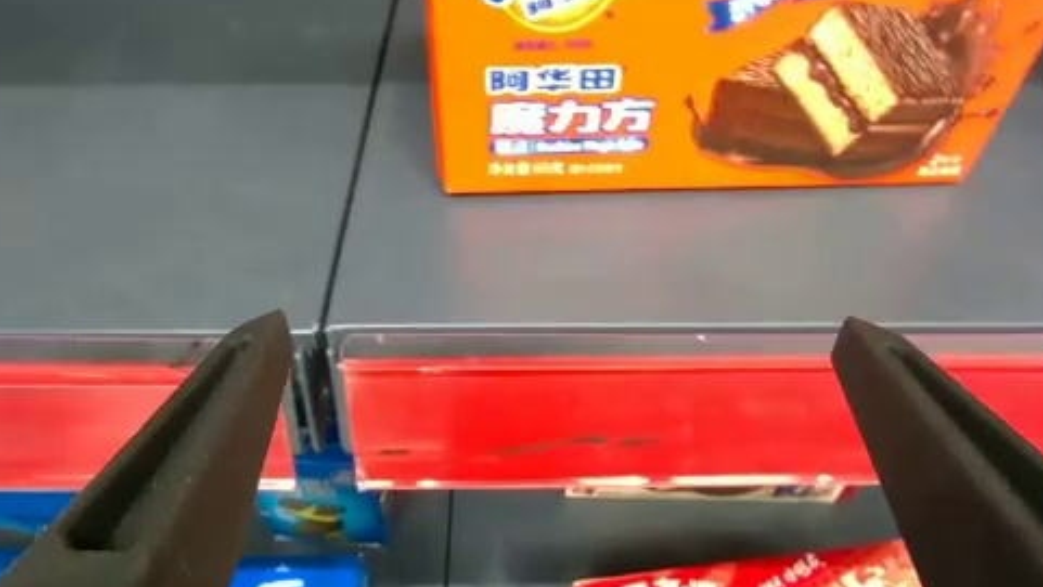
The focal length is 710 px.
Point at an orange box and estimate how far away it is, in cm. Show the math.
Location: (727, 79)
Opposite edges: (430, 82), (1022, 82)
Size in the image = 1022 - 430 = 592 px
Physical size: about 17.2 cm
Depth = focal length * physical size / size in the image = 710 * 17.2 / 592 = 20.6 cm
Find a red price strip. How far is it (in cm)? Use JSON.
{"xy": [564, 421], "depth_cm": 19.9}
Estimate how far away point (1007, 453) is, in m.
0.089
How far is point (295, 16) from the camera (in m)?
0.314
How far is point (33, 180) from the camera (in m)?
0.241
